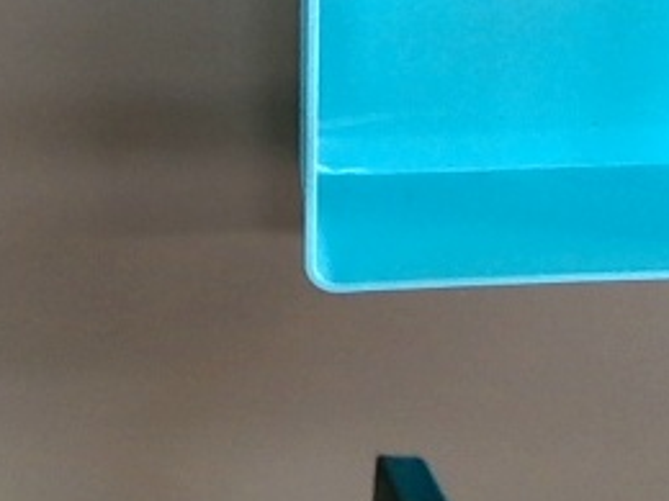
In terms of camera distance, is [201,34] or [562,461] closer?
[201,34]

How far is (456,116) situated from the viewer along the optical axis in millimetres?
524

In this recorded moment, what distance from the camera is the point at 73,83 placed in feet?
1.585

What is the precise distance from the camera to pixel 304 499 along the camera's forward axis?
62.7 cm

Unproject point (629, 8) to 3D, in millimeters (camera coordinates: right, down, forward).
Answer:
(143, -120, 509)

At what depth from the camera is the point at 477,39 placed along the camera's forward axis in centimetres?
50.6

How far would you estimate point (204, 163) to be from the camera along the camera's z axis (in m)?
0.514

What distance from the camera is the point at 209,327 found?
56.1 centimetres

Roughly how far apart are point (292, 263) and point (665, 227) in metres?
0.184

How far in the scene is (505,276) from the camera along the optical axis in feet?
1.484

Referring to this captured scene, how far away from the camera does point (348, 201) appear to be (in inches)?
19.95

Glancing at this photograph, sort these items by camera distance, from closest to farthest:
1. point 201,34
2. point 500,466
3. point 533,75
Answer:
point 201,34 < point 533,75 < point 500,466

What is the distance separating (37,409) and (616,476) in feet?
1.131

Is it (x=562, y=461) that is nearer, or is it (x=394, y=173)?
(x=394, y=173)

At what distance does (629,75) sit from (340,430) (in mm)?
254

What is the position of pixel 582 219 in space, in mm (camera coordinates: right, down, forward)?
(115, -16, 499)

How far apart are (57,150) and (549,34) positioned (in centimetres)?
25.4

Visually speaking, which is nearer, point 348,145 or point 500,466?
point 348,145

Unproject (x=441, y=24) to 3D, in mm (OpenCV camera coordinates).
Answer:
(52, -112, 499)

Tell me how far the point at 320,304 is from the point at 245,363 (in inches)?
2.19

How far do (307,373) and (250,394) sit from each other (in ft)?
0.114

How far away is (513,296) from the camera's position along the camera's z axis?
57.9 cm

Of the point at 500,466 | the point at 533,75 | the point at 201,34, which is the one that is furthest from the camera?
the point at 500,466
